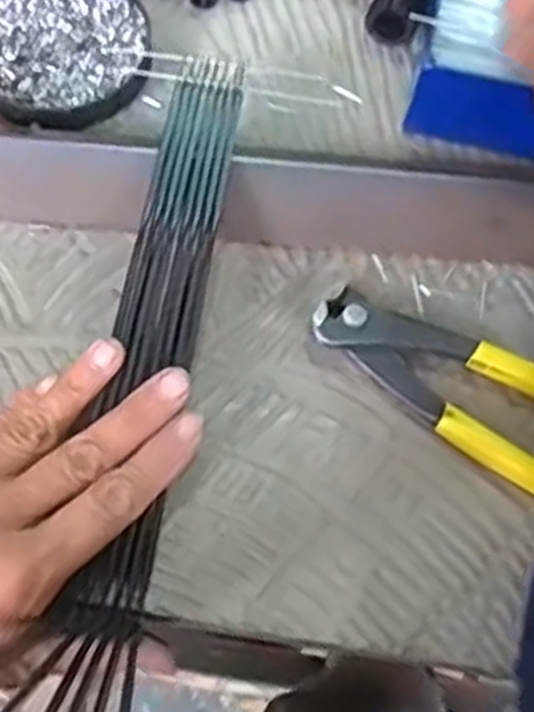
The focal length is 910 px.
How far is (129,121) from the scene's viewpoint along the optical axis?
410mm

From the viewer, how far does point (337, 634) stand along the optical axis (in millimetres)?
328

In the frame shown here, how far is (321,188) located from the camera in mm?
375

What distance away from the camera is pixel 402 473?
13.97 inches

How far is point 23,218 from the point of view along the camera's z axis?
1.254 feet

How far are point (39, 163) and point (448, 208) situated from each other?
171 mm

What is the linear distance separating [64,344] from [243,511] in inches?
3.81

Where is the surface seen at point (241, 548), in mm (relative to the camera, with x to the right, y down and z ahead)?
(-10, 69, 337)

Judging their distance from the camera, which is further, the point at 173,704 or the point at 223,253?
the point at 173,704

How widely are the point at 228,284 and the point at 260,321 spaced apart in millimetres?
21

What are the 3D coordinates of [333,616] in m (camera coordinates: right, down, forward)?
(0.023, 0.091, 0.330)

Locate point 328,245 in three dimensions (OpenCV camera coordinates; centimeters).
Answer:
(2.6, -4.8, 39.0)

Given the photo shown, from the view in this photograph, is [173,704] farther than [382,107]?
Yes

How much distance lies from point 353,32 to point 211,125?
0.114 meters

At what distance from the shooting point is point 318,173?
1.222 ft

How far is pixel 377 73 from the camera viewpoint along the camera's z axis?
0.428 meters

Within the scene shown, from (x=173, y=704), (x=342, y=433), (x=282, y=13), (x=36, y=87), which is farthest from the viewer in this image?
(x=173, y=704)

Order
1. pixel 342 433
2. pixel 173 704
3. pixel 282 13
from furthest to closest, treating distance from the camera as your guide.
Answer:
pixel 173 704
pixel 282 13
pixel 342 433

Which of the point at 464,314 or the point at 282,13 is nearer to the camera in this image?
the point at 464,314

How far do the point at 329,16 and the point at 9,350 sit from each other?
22.7cm

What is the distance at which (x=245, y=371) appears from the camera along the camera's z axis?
0.363 meters

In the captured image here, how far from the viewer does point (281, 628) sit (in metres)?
0.329

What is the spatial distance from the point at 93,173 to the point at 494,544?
212 millimetres
